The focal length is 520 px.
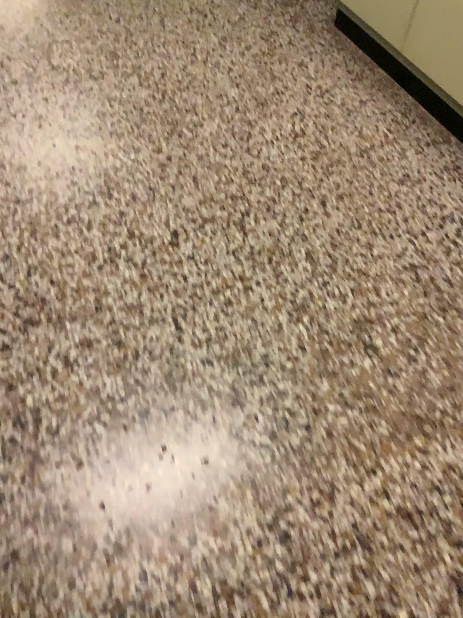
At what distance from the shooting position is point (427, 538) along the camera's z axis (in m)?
1.15

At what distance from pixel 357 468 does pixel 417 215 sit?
0.99 metres

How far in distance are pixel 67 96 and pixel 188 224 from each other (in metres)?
0.94

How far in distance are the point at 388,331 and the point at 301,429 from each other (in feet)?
1.38

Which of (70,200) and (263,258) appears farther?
(70,200)

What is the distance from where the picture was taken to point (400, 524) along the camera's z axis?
116 centimetres

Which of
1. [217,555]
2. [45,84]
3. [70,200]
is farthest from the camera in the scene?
[45,84]

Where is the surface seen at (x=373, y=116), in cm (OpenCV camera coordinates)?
(62, -81, 223)

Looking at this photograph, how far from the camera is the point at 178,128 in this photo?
2088mm

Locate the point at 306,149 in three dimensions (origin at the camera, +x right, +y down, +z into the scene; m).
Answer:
(0.30, -0.60, 2.04)

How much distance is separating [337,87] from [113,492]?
2.00m

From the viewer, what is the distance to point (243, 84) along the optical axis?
2.33 metres

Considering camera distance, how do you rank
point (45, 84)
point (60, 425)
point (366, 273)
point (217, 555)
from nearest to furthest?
point (217, 555) → point (60, 425) → point (366, 273) → point (45, 84)

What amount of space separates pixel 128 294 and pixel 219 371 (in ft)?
1.23

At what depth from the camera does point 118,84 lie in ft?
7.44

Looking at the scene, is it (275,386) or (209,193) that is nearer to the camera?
(275,386)

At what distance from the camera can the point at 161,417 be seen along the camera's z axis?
1286 mm

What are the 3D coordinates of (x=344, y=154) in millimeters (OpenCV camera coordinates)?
(451, -584, 2037)

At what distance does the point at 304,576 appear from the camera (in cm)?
107

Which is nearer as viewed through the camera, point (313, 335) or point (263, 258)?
point (313, 335)

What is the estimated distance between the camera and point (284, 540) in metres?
1.12

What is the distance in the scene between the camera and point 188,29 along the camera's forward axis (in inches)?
103

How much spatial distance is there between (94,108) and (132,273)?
37.1 inches
